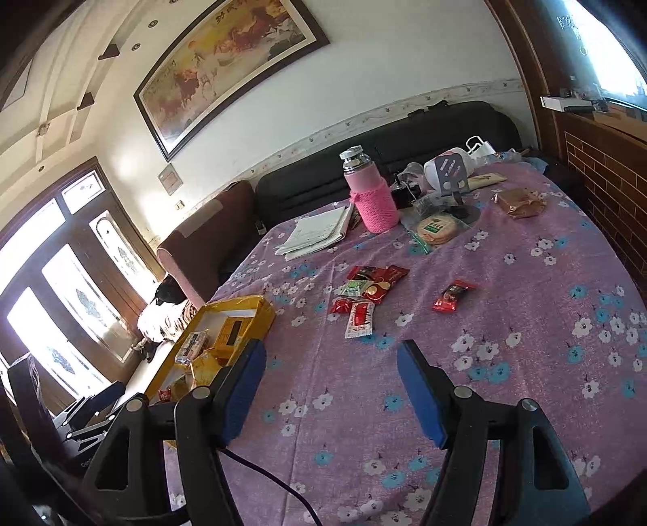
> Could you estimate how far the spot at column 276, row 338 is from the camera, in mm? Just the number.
405
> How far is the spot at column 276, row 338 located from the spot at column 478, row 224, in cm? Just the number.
40.8
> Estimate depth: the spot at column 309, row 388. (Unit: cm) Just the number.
29.8
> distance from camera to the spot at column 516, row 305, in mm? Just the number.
238
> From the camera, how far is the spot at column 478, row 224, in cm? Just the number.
38.2
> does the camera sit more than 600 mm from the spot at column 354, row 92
yes
